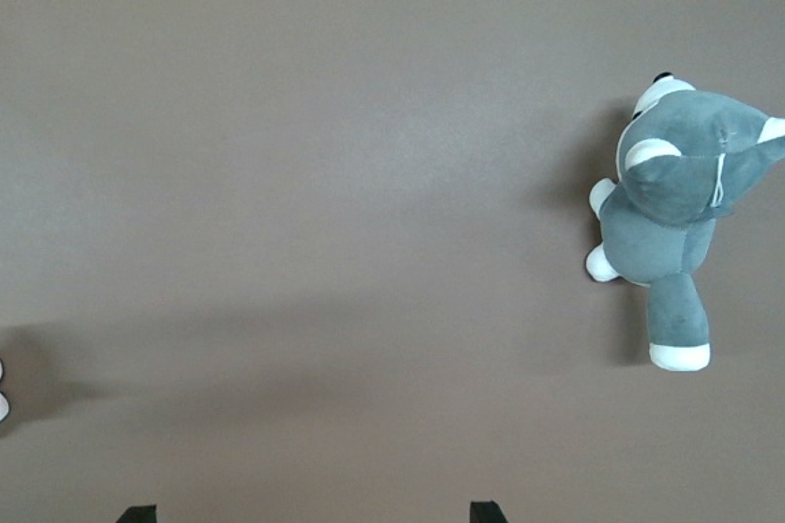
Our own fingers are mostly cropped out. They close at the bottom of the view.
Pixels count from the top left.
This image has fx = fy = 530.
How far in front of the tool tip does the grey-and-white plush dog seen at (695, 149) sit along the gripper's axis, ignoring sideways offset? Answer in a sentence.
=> The gripper's remaining advance to be level with the grey-and-white plush dog seen at (695, 149) is 29 cm.
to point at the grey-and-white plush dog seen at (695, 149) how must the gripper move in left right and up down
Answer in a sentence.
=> Before approaching the grey-and-white plush dog seen at (695, 149), the arm must first move 30 cm to the right and 17 cm up.
